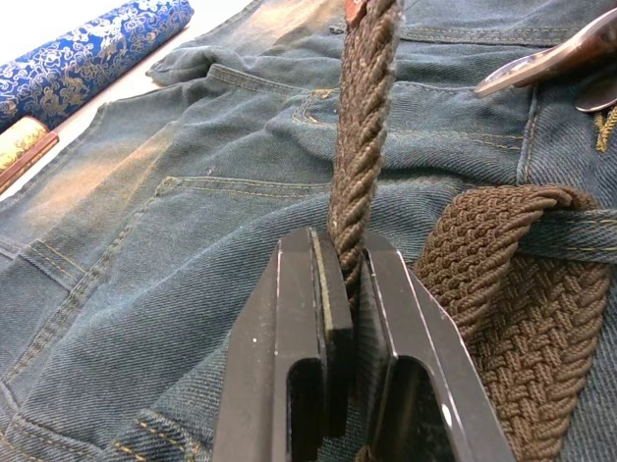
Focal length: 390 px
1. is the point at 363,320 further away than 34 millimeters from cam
Yep
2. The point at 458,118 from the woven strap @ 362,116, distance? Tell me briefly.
I get 114 millimeters.
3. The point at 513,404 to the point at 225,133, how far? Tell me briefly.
Roughly 231 millimeters.
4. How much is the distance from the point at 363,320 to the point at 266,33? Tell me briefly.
I get 384 millimeters.
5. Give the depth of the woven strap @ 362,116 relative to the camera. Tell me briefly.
About 74 millimeters.
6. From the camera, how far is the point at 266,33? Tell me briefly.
Looks like 383 millimeters.
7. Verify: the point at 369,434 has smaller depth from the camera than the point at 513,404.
Yep
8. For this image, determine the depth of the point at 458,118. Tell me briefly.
About 170 millimeters from the camera.
